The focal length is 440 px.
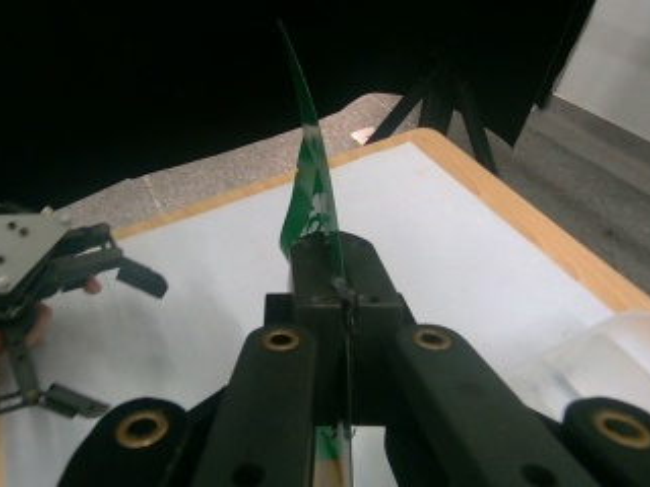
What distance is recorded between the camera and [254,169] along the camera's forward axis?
5.228 feet

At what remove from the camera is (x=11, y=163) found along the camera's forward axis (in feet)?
3.290

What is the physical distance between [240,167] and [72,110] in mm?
656

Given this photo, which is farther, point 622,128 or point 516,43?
point 622,128

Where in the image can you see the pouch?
[307, 191]

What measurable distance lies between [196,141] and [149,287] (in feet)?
3.455

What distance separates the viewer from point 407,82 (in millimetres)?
1593

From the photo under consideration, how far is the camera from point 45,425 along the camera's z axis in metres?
0.325

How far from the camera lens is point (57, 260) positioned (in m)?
0.293

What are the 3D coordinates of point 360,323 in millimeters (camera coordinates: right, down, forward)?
(6, 14, 81)

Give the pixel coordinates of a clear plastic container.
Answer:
(632, 356)

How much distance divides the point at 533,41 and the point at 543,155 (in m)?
0.517

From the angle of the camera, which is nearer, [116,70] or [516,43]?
[116,70]

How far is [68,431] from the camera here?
1.059 feet

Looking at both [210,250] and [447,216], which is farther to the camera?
[447,216]

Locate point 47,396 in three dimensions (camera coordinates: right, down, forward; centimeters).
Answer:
(-17.0, 9.4, 25.7)

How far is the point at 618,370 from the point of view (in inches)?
14.21

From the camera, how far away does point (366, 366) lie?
0.081m

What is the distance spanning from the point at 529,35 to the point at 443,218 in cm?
103.7
